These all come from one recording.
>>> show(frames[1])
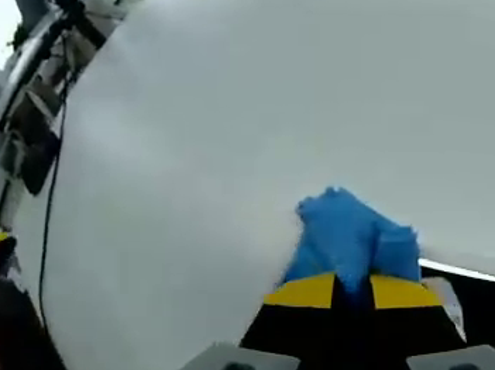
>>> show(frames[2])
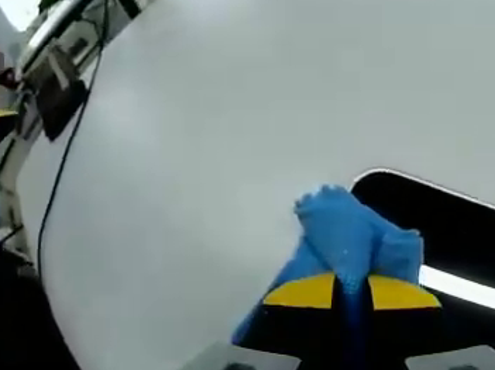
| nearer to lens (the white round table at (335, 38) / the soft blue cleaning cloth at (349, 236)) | The soft blue cleaning cloth. |
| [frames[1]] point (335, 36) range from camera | 0.200 meters. |
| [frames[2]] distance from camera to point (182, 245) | 0.190 meters. |
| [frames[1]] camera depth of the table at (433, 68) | 0.149 meters. |
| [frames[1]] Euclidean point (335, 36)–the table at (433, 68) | 0.083 meters. |
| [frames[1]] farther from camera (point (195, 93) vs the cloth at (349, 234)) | Point (195, 93). |
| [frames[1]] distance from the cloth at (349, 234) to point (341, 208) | 0.015 meters. |
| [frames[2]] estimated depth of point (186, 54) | 0.305 meters. |
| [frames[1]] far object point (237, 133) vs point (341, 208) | Point (237, 133). |
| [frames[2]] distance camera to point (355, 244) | 0.112 meters. |
